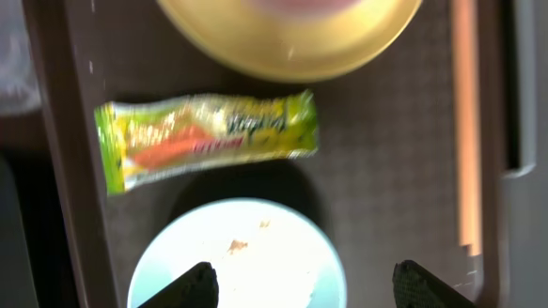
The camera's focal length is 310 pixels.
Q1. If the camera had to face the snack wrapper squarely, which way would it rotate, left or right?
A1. left

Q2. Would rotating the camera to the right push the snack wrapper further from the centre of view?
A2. yes

